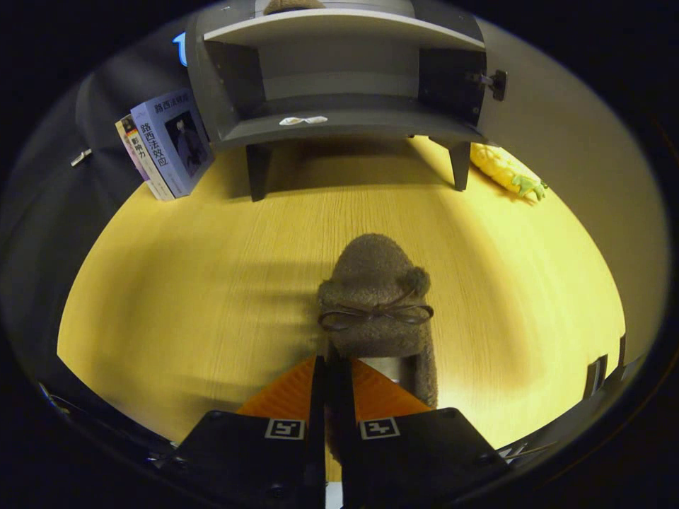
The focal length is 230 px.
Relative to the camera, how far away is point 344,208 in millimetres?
315

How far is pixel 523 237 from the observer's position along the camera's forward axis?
286 millimetres

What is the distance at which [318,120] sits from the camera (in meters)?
0.242

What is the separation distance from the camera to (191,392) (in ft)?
0.561

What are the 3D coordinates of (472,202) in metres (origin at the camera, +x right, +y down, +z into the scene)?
(0.217, -0.099, 0.326)

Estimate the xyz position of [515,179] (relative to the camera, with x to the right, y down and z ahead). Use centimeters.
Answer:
(31.1, -15.6, 30.3)

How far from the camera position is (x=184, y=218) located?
32.5cm

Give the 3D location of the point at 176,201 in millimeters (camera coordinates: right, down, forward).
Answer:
(-314, -121, 359)

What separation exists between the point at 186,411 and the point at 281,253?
25.6 centimetres

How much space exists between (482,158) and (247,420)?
50.2 centimetres

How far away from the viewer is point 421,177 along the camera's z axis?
1.184 ft

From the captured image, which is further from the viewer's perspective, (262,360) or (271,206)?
(271,206)

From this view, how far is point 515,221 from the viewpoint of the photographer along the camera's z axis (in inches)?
12.00

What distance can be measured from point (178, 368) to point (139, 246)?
0.259 metres

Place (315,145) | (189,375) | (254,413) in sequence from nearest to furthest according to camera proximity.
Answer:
(254,413)
(189,375)
(315,145)

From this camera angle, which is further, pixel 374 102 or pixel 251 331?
pixel 374 102

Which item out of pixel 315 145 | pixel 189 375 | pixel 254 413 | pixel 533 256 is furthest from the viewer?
pixel 315 145

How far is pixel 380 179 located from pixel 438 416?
36.4cm

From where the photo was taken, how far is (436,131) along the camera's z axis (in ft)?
0.764

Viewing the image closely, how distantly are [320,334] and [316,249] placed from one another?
0.114m

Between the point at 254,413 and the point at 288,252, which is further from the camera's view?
the point at 288,252

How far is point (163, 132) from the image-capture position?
0.842 ft

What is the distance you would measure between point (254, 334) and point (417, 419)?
19.7 centimetres
